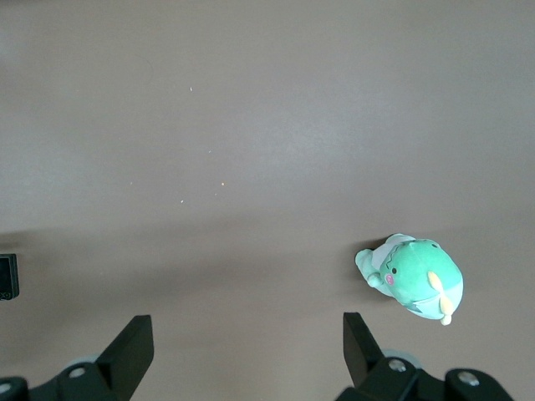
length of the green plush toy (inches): 5.8
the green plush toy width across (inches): 3.9
